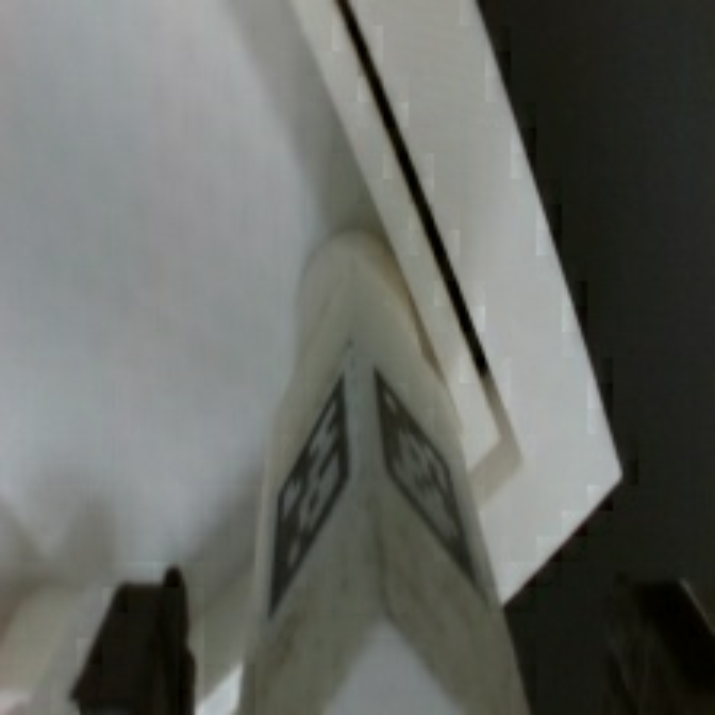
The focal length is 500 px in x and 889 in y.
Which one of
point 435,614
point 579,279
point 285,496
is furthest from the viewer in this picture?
point 579,279

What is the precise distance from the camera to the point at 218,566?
16.3 centimetres

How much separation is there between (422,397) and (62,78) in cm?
9.8

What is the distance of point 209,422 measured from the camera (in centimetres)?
15.0

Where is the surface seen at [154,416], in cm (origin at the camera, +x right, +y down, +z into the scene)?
(-6.1, 1.1, 14.8)

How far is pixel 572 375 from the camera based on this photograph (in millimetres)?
123

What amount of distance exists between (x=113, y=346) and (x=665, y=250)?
0.521 ft

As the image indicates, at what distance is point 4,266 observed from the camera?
0.440ft

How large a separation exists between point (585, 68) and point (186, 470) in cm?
12.9

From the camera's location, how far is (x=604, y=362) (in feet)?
0.51

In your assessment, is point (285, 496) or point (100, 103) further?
point (100, 103)

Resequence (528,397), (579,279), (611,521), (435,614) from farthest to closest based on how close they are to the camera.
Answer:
(611,521), (579,279), (528,397), (435,614)

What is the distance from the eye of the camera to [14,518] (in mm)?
154

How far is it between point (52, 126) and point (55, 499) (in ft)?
0.21

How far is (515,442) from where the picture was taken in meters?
0.13

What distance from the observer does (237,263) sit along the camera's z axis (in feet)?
0.45

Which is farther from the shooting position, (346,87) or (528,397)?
(528,397)

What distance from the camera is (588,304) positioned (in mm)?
150

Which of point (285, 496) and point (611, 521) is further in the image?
point (611, 521)

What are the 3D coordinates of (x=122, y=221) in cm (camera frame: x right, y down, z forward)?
(-6.3, -1.9, 13.3)

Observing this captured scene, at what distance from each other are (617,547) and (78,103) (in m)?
0.18

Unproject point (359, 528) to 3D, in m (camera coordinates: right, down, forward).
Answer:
(0.000, 0.013, 0.066)

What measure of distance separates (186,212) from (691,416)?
15.8 cm
